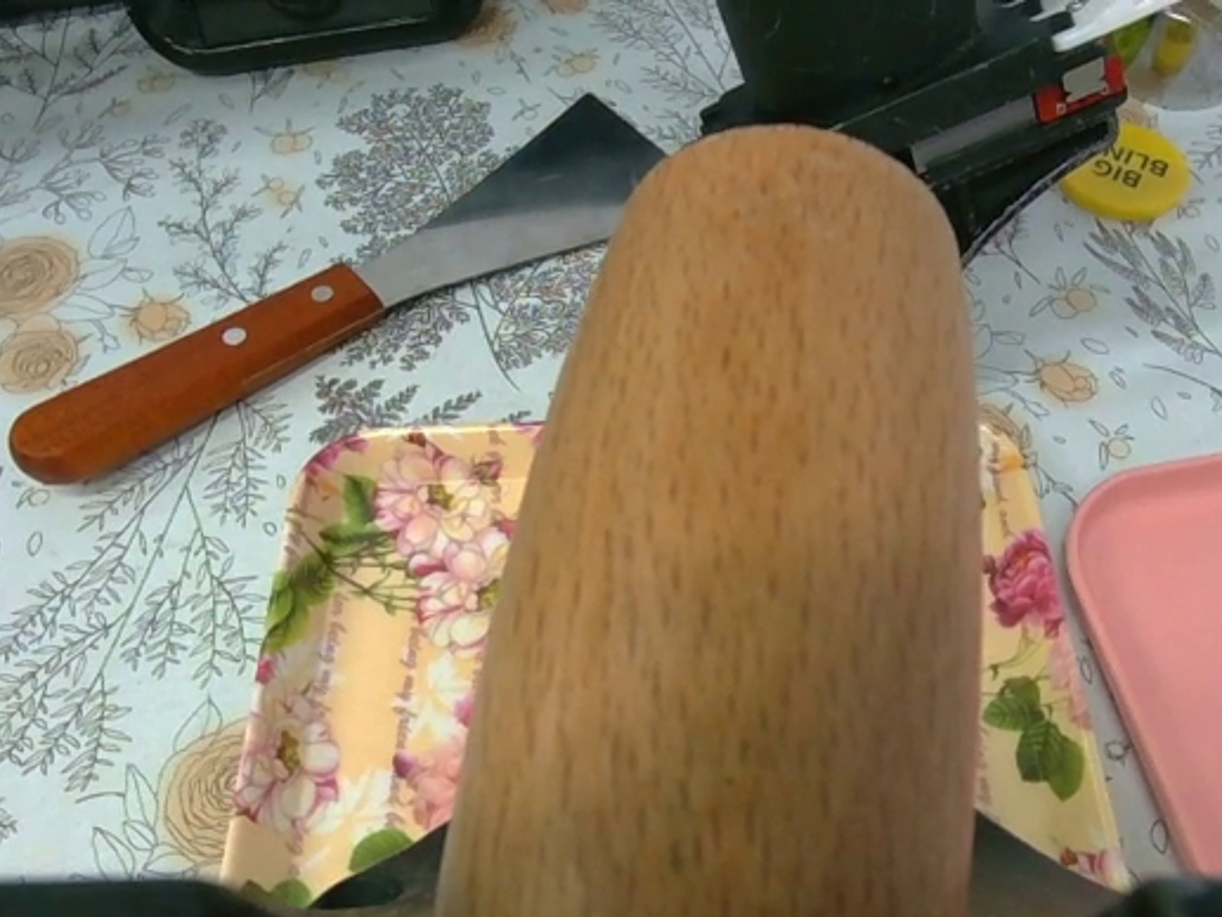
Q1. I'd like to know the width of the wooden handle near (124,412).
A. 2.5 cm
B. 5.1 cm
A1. A.

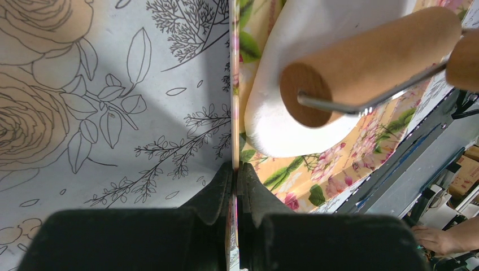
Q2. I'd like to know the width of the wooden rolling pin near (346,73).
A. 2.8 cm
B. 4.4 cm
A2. A.

